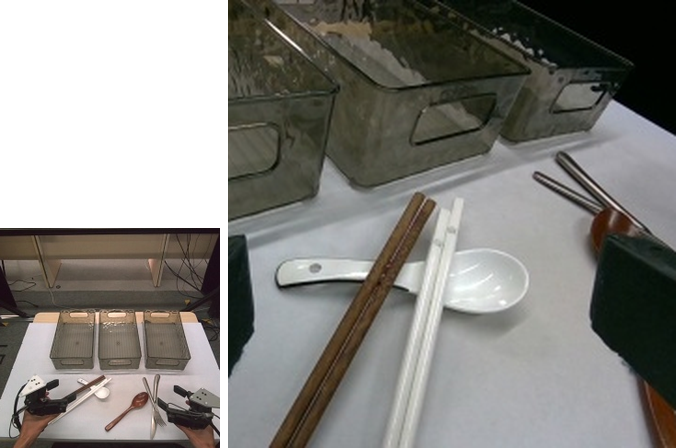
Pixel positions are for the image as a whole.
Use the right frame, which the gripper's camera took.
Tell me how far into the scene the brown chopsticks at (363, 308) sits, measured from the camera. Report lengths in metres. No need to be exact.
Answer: ~0.19 m
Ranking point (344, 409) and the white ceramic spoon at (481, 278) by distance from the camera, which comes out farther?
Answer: the white ceramic spoon at (481, 278)
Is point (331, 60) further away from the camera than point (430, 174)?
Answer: no
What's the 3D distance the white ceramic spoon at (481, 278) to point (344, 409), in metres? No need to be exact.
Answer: ~0.10 m
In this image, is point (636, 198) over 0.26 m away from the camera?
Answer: yes
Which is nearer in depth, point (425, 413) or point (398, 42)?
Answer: point (425, 413)
